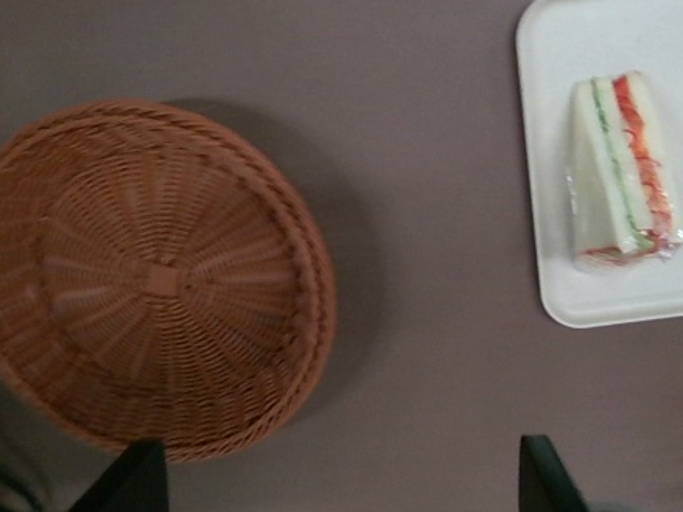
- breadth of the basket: 29 centimetres.
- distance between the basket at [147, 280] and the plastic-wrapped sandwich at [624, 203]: 38 centimetres.
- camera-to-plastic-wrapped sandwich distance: 40 centimetres.
